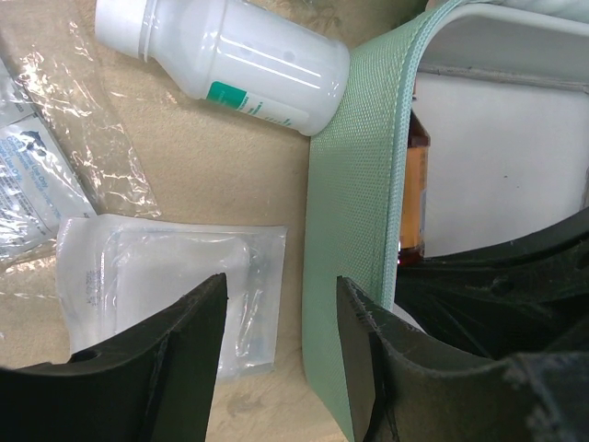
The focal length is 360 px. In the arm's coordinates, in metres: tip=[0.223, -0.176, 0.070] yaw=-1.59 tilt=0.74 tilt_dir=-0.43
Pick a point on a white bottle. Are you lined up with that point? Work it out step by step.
White bottle: at (230, 52)
Spot straight below the gripper: (253, 254)
Gap right in the picture: about -0.017 m
Gap up in the picture: about 0.091 m
Picture right, in the arm's axes = (cos(yaw), sin(yaw)) = (cos(-1.59), sin(-1.59)) = (-0.019, -1.000)
Picture up, in the arm's axes = (-sin(yaw), cos(yaw)) = (1.000, -0.019)
Move = gap right * picture right + gap up * picture up = -0.017 * (-0.019, -1.000) + 0.091 * (1.000, -0.019) = (0.091, 0.015) m
Target = tip + move = (0.223, -0.176) + (0.091, 0.015) = (0.314, -0.161) m
Length of the move = sqrt(0.091^2 + 0.015^2) = 0.092 m
Lined up (within 0.02 m)? 0.092 >= 0.02, so no
